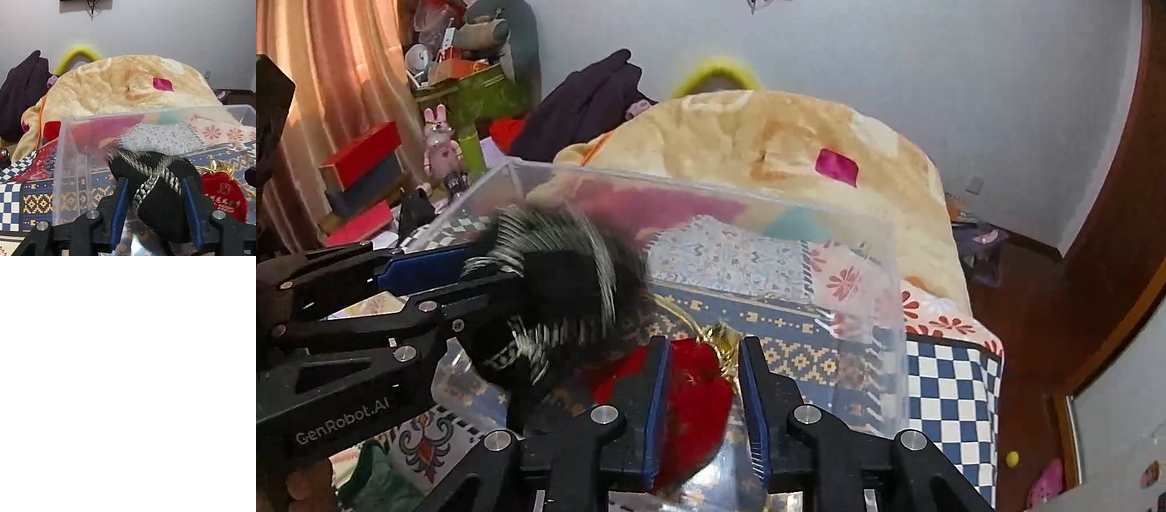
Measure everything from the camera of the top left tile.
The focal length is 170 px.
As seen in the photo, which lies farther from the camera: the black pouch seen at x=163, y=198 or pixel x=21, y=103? Pixel x=21, y=103, by depth.
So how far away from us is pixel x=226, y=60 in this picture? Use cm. Roughly 161.5cm.
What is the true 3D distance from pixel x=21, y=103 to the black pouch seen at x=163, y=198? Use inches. I'd say 27.2in.
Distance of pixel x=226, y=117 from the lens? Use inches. 8.8in or so.
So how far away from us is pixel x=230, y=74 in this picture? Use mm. The camera is 1747mm from pixel x=230, y=74.
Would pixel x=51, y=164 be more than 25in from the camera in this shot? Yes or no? no
